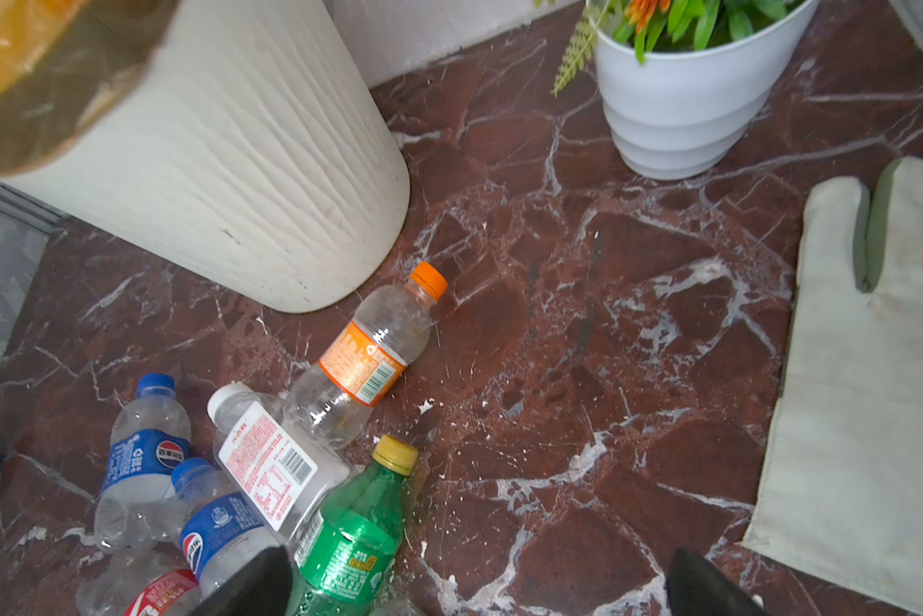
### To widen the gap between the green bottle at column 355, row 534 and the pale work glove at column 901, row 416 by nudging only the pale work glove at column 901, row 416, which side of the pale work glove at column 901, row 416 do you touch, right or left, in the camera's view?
Left.

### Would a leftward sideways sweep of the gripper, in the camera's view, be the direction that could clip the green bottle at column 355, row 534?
Yes.

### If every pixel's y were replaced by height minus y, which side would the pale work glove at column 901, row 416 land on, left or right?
Right.

